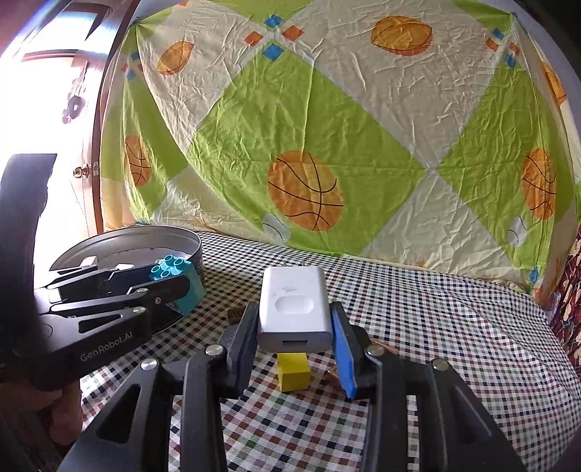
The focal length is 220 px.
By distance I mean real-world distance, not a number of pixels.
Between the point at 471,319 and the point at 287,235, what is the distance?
404 millimetres

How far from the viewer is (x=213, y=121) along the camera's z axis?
0.41 m

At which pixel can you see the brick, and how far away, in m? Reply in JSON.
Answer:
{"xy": [194, 290], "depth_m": 0.173}

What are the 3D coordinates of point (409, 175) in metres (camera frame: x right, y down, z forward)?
(0.214, -0.136, 0.355)

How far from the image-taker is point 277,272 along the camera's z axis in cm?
12.7

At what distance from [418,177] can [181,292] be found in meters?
0.41

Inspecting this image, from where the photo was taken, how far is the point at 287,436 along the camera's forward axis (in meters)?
0.13

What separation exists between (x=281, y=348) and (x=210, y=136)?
477 millimetres

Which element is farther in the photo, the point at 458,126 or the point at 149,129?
the point at 149,129

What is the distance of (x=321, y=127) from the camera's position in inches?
14.42

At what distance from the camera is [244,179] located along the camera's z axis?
446 millimetres

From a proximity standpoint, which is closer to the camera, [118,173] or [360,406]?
[360,406]

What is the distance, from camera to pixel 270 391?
16.8 centimetres

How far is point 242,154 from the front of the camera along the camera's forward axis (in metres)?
0.43

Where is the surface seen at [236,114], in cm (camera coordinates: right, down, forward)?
(-11.8, -28.0, 39.2)

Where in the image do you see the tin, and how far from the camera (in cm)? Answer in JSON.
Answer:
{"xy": [182, 241], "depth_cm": 37.9}

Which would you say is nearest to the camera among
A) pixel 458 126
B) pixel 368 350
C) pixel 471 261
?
pixel 368 350

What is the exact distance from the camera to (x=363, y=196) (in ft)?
1.30

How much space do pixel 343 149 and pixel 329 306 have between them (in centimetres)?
34.3

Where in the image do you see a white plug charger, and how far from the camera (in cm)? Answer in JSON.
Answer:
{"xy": [295, 309], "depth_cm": 10.9}
